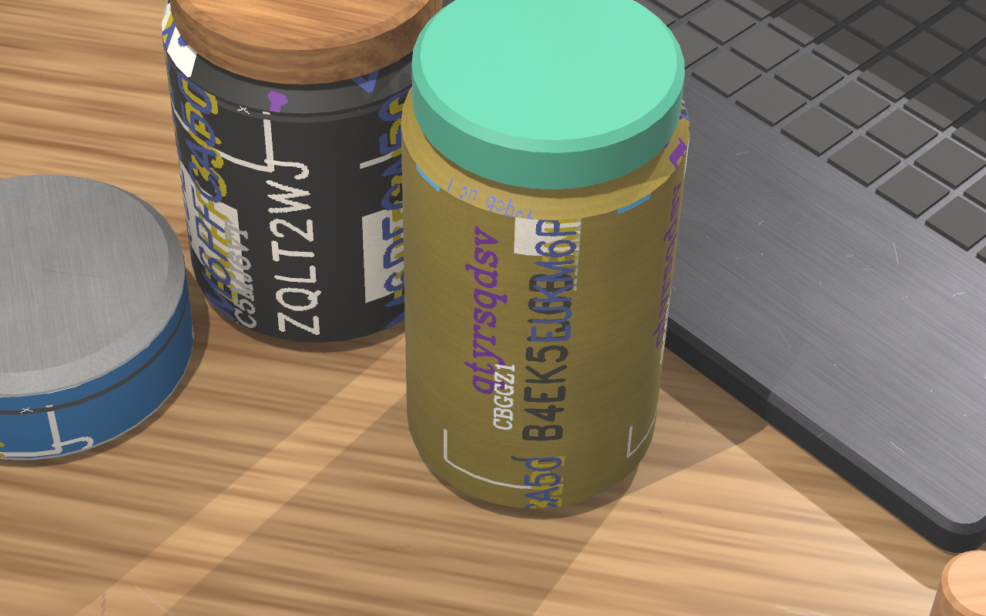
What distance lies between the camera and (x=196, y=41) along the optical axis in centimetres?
50.7

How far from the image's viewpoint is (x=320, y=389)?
563mm

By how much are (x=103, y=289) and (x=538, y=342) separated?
0.132 meters

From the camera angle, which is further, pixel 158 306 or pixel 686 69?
pixel 686 69

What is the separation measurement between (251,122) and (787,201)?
0.179 m

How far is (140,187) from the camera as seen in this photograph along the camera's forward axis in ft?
2.032

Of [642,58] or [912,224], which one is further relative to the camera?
[912,224]

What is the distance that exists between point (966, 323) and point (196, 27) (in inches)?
9.19

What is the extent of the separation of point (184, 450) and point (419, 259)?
4.11 inches

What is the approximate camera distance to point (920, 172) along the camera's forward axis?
2.006ft

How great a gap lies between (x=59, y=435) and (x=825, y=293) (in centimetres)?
22.1

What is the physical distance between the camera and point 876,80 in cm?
64.2

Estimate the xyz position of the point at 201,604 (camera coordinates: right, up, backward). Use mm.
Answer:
(-75, -76, -511)

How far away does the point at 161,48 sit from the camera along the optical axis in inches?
26.25

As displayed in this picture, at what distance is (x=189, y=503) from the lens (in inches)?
21.00

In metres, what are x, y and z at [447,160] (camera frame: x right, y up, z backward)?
(-0.010, 0.034, -0.457)

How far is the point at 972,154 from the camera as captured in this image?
61.8 centimetres

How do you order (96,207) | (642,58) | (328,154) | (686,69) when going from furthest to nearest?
(686,69)
(96,207)
(328,154)
(642,58)

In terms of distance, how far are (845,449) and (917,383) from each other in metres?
0.033

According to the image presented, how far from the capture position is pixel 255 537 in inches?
20.71

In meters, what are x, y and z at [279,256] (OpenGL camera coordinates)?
(-0.059, 0.014, -0.543)

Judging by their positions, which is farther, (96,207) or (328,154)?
(96,207)

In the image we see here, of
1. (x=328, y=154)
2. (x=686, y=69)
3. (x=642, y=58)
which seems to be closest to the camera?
(x=642, y=58)
